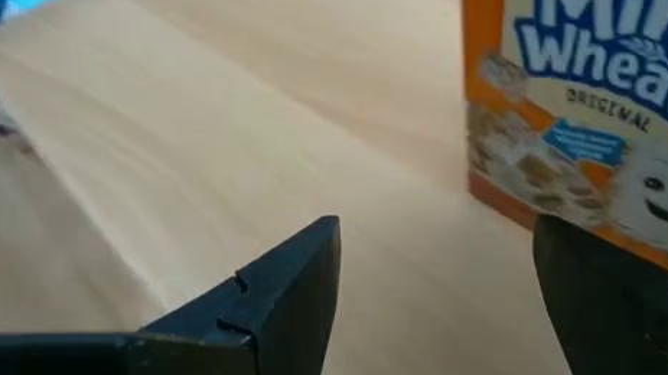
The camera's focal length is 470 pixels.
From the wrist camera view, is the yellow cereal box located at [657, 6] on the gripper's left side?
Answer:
nope
